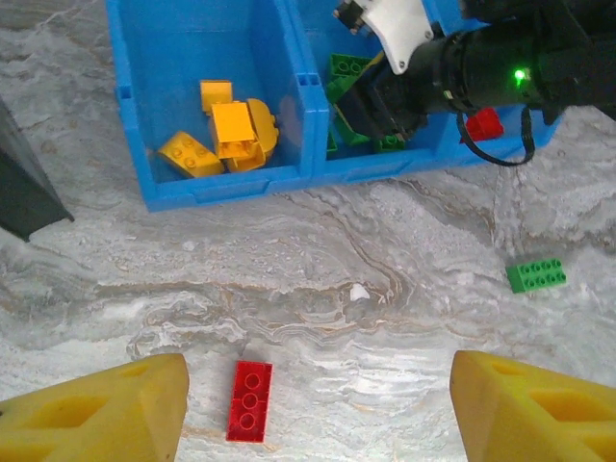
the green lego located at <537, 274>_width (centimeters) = 3.1
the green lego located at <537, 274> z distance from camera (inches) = 17.2
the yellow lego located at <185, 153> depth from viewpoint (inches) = 14.8
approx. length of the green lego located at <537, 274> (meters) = 0.067
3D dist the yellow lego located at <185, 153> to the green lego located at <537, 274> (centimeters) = 41.4
